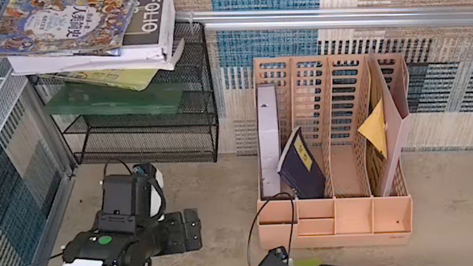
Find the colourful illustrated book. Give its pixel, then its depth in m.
(46, 21), 0.829 m
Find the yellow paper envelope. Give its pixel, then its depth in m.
(372, 128), 0.925 m
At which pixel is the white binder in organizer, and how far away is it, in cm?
(267, 93), 106.5 cm
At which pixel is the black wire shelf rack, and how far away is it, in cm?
(190, 136), 121.9 cm
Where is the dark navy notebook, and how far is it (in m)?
(298, 165), 1.066 m
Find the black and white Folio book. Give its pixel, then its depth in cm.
(151, 43), 80.8 cm
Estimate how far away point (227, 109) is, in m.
1.163
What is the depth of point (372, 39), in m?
1.025
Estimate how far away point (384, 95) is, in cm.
93.6
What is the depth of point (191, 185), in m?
1.181
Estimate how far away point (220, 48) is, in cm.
103.0
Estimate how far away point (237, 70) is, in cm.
107.6
